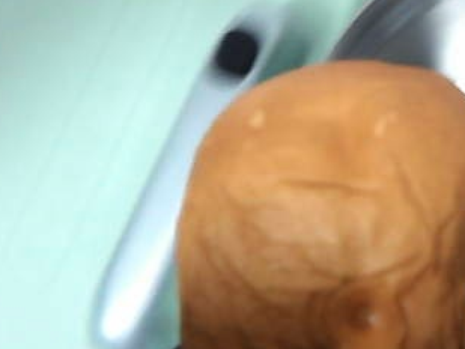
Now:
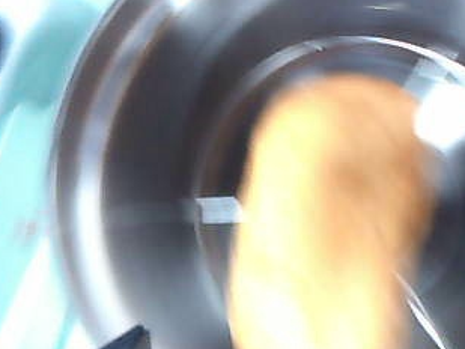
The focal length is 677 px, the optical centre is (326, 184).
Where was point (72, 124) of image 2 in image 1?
hidden
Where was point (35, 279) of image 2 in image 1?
hidden
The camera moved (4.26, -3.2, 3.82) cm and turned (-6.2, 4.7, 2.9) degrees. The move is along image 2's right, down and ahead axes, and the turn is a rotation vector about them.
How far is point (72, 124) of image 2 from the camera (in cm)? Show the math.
Match in image 1: hidden, so can't triangulate
Depth ≈ 16.9 cm
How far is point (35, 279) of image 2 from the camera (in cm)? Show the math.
Match in image 1: hidden, so can't triangulate
Depth ≈ 23.4 cm
